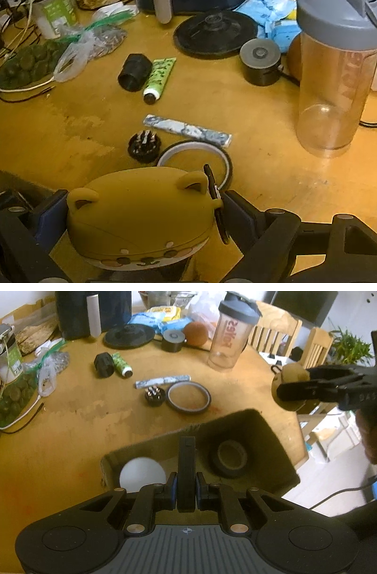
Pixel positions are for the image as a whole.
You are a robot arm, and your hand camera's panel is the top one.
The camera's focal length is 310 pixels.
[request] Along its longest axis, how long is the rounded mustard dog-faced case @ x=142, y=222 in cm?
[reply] 5.5 cm
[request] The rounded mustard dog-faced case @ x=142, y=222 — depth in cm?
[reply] 10.5 cm
